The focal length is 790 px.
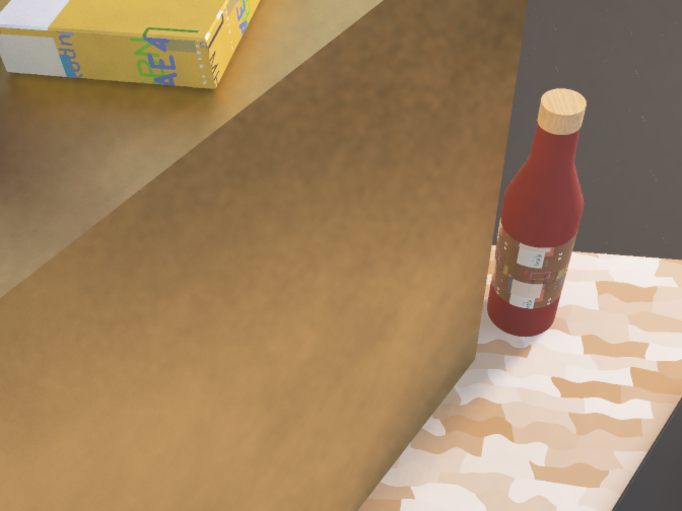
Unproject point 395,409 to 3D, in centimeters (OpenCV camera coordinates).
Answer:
(3.9, 10.9, 56.6)

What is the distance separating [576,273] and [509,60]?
0.345 m

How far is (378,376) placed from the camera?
506 mm

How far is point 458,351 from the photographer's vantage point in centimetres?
63.4

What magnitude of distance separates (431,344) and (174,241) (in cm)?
32.7

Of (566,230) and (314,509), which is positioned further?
(566,230)

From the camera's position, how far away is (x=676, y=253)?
1.645 meters

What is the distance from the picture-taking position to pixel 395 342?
19.85 inches

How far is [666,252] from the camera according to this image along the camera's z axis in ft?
5.406

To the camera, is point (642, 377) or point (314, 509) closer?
point (314, 509)

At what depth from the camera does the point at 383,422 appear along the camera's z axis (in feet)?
1.825

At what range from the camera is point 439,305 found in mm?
545

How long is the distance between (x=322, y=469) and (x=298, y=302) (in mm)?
169

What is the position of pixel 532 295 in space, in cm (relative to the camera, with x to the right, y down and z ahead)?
(15.7, 3.3, 66.1)

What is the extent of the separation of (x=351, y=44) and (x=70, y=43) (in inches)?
4.17

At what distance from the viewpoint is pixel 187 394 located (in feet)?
1.067

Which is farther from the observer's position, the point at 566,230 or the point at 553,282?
the point at 553,282
